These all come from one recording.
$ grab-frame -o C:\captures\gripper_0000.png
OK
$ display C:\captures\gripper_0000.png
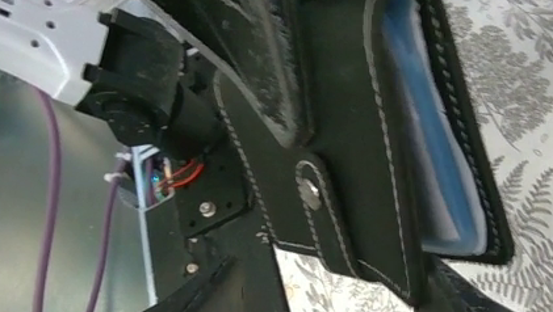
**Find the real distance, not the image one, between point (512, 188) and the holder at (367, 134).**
~30 centimetres

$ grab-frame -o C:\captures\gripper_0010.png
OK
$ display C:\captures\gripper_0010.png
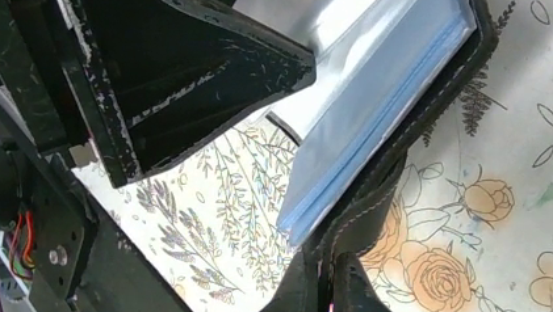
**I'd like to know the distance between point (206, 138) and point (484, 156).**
Straight line: 10 centimetres.

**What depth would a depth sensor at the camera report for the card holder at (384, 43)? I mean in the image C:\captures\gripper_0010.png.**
Depth: 20 centimetres.

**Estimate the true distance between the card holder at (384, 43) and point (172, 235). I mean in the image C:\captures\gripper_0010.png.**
Around 19 centimetres.

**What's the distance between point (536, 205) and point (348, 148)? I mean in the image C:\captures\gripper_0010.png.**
About 7 centimetres, straight-line.

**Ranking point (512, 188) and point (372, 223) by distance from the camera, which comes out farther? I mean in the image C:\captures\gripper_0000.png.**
Looks like point (512, 188).

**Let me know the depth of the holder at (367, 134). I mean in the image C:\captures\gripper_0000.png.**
Its depth is about 14 centimetres.

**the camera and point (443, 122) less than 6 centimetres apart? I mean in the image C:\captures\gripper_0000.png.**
no

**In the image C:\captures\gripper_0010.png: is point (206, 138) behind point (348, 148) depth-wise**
yes

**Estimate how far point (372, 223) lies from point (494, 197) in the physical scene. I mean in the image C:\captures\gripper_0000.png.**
Straight line: 3 centimetres.

